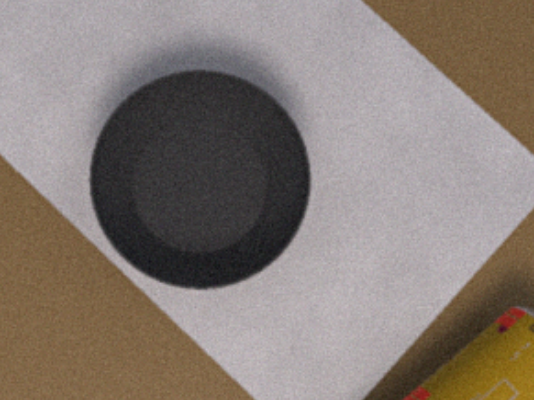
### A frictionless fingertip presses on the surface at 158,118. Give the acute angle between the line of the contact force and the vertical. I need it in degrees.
about 53°

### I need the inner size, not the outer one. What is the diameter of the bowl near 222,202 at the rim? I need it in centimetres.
about 10.9 centimetres

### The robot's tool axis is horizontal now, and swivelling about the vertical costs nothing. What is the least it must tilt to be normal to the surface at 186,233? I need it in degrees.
about 90°

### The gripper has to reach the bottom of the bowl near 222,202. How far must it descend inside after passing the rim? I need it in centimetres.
about 3.4 centimetres

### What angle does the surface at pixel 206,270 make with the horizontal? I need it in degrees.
about 58°

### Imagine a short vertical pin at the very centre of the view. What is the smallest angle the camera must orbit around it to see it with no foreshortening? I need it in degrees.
about 82°

